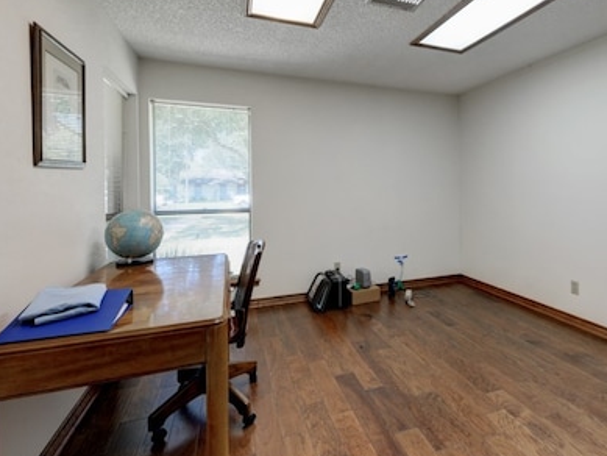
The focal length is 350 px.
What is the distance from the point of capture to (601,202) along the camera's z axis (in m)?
2.43

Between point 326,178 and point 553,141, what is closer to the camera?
point 553,141

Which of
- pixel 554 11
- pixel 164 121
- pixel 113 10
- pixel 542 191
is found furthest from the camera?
pixel 164 121

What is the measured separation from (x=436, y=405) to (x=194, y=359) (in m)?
1.42

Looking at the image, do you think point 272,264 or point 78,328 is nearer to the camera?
point 78,328

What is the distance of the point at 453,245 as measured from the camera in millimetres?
4284

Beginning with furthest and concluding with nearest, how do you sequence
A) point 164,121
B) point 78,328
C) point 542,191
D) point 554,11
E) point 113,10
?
point 164,121 > point 542,191 > point 113,10 > point 554,11 > point 78,328

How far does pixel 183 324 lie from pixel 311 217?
262 centimetres

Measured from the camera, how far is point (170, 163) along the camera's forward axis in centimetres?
359

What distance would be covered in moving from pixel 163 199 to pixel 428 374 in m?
2.79

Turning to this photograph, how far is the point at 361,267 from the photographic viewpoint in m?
4.05

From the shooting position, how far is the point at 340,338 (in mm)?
2967

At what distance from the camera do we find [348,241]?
13.1ft

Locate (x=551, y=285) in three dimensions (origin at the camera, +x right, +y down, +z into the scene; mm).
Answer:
(2349, 542, 2969)

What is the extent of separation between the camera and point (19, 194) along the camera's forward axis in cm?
157

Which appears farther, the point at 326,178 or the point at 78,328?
the point at 326,178

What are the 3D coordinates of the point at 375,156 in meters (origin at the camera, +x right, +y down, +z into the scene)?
(0.88, -0.85, 3.96)

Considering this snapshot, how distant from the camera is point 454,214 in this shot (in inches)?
167

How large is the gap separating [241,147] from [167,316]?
2.54 m

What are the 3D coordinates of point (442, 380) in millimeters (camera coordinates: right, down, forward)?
(917, 968, 2231)

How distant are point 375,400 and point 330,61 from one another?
9.06 ft

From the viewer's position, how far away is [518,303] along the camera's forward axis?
3357 millimetres

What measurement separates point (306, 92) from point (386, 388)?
291 cm
